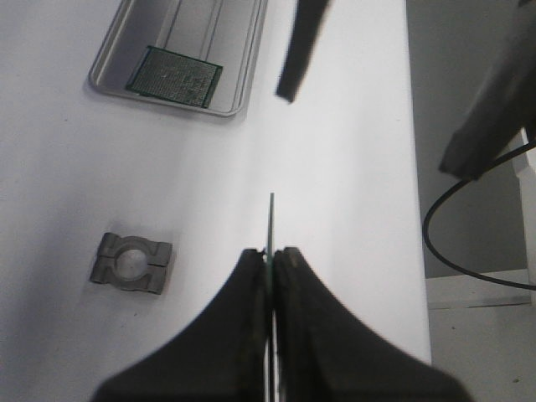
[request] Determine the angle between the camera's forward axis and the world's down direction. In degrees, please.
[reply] 26°
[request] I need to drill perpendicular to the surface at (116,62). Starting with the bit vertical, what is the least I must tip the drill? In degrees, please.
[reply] 2°
